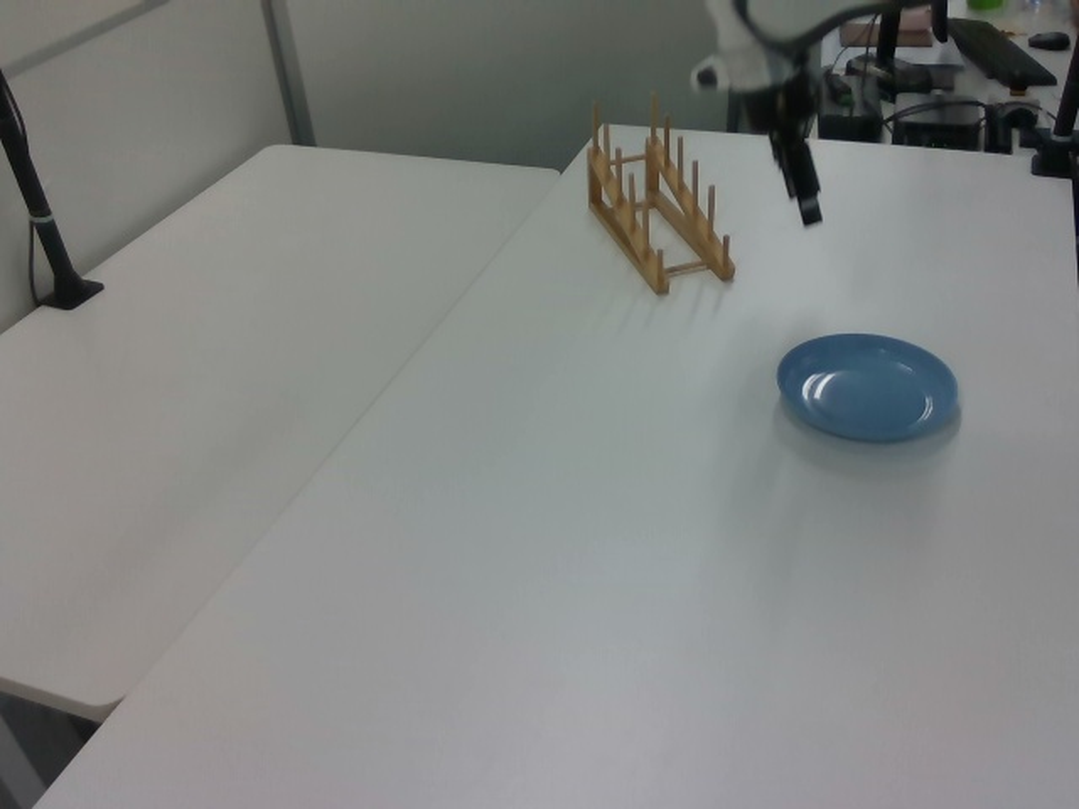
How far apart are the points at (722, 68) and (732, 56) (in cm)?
2.7
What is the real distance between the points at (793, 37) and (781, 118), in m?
0.162
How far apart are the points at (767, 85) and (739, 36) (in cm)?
6.3
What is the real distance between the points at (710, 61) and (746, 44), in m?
0.063
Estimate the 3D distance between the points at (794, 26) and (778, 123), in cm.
17.9
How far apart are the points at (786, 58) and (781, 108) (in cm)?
5.4
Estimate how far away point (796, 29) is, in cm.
95.1
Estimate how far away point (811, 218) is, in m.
1.158
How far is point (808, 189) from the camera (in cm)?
112.3
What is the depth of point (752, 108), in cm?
112.6
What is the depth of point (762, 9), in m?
0.951
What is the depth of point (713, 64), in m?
1.131
